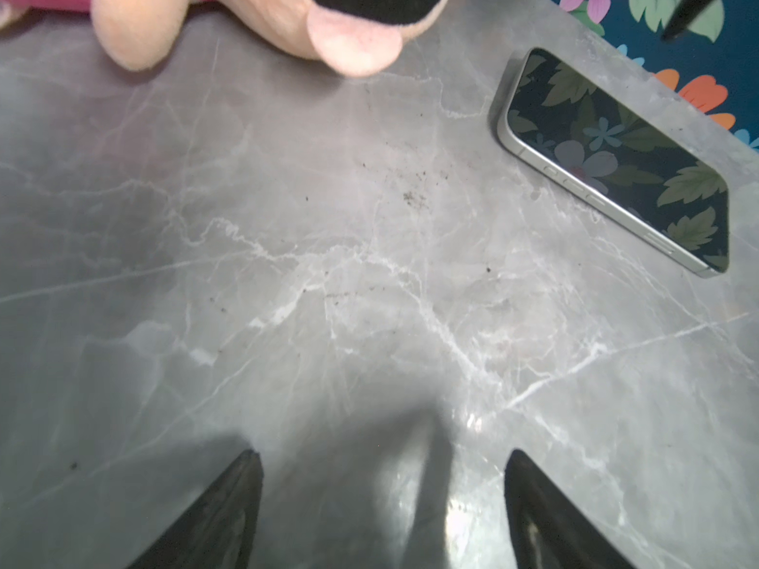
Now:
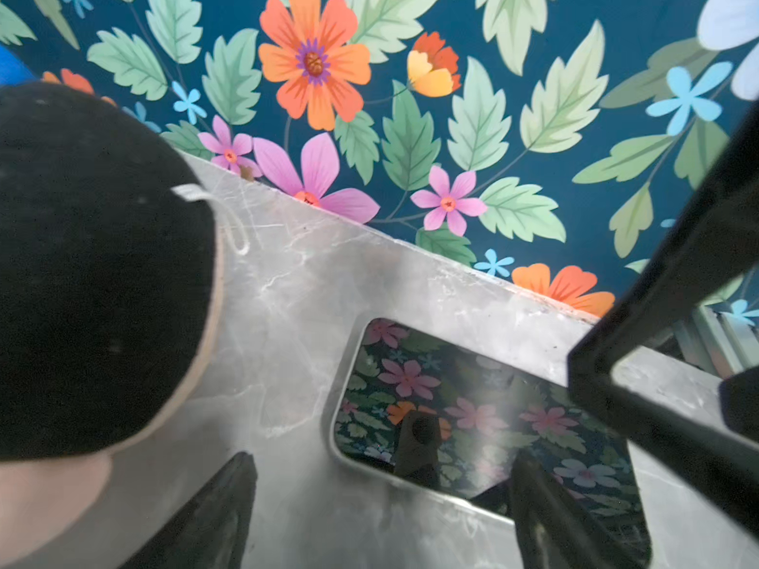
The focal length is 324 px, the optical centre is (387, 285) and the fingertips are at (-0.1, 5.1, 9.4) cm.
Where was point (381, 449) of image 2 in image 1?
[542, 143]
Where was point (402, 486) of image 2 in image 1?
[554, 174]
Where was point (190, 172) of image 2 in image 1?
out of view
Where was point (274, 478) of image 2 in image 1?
[456, 144]
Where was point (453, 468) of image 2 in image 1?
[592, 177]
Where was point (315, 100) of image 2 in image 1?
out of view
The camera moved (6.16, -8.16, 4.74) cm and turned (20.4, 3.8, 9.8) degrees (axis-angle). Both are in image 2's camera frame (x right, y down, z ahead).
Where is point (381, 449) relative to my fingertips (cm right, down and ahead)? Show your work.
Match in image 1: (542, 143)
Lens distortion: small, but non-square pixels can throw off triangulation
Estimated depth: about 13.6 cm
Right of the camera: about -0.2 cm
Down from the camera: about 6.5 cm
Offset = (right, down, depth) - fingertips = (-0.2, 6.5, 13.6) - (-0.1, 5.1, 9.4) = (-0.1, 1.4, 4.2) cm
Between the fingers? no
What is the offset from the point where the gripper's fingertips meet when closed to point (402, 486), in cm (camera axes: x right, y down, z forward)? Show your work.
Match in image 1: (554, 174)
Lens distortion: small, but non-square pixels can throw off triangulation
Estimated depth: about 13.7 cm
Right of the camera: about 0.7 cm
Down from the camera: about 8.0 cm
Offset = (right, down, depth) - fingertips = (0.7, 8.0, 13.7) - (-0.1, 5.1, 9.4) = (0.8, 2.9, 4.3) cm
Between the fingers? no
